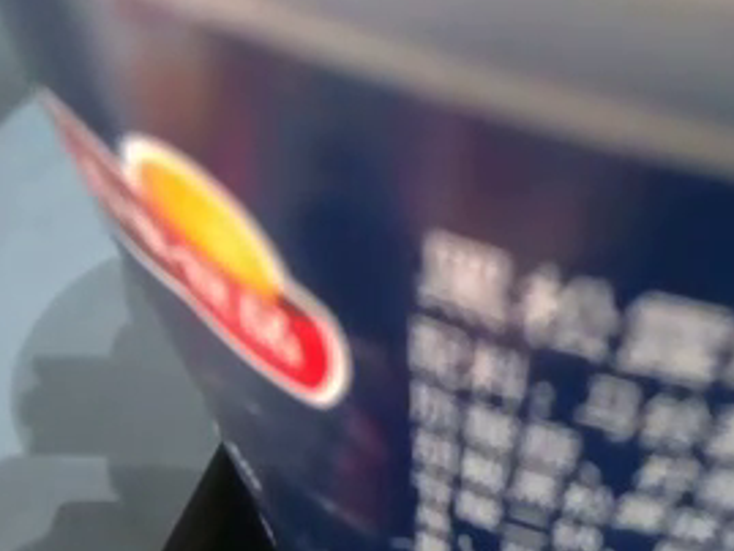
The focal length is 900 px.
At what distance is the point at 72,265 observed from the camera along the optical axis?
9.26 inches

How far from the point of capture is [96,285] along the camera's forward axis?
23.3 cm

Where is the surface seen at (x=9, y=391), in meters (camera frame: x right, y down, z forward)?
(-0.084, 0.028, 0.219)

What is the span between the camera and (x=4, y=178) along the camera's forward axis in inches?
9.63

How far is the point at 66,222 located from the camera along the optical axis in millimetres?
240

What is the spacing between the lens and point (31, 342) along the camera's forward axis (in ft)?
0.739

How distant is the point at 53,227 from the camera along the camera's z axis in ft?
0.785

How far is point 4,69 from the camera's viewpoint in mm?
261

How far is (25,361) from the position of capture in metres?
0.223

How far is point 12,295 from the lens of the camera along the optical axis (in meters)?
0.230
